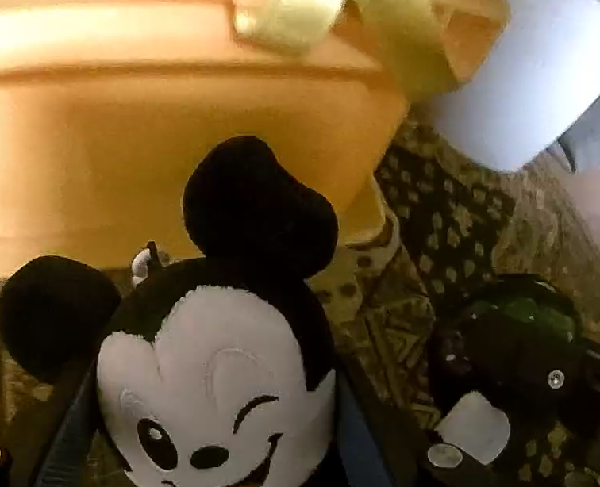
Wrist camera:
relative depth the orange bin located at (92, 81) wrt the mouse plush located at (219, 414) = 39 mm
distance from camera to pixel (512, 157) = 335 mm
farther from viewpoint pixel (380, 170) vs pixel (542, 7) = pixel (380, 170)
